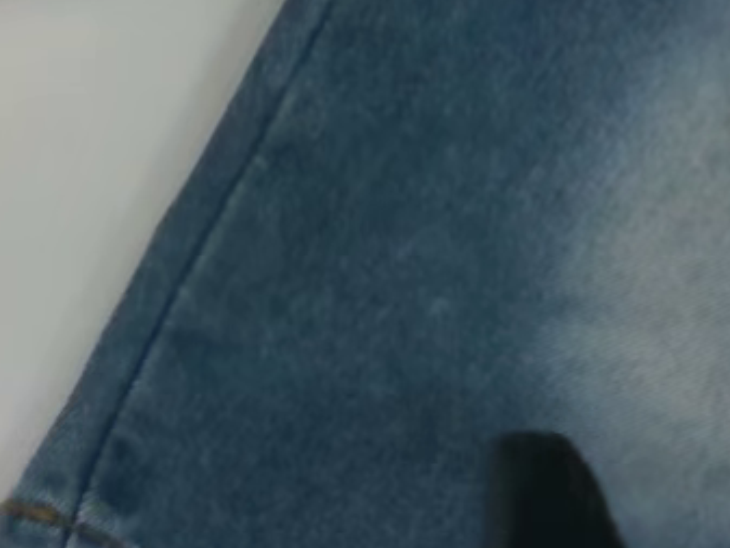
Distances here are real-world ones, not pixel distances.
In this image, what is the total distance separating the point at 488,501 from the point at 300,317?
0.171ft

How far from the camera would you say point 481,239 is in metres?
0.271

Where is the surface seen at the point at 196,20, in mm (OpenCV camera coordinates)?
(-36, -54, 280)

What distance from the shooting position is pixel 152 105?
10.87 inches

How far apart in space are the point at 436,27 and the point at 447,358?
6.8 cm

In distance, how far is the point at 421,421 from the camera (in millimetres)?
268

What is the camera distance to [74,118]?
0.900ft

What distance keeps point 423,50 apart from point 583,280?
2.25 inches

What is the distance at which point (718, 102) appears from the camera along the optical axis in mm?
279

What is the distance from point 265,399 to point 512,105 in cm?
7.9

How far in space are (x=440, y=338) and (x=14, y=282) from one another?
8.8 cm

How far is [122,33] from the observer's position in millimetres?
278

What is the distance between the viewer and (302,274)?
0.268 m

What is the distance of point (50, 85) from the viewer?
0.902 feet

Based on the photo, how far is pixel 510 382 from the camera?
0.269 m

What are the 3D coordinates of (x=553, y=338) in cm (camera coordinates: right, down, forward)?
(3.8, 1.3, 27.1)

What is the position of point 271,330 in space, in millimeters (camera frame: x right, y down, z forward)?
(-19, 11, 267)

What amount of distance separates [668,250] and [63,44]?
0.132m
